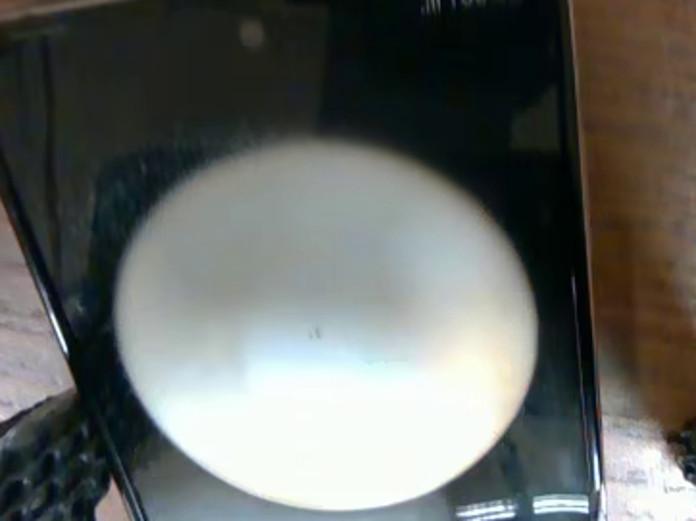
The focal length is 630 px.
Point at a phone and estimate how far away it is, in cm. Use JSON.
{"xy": [387, 43], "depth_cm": 6.9}
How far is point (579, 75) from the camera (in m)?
0.078
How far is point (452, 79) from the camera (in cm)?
7.0
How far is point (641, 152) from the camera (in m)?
0.082
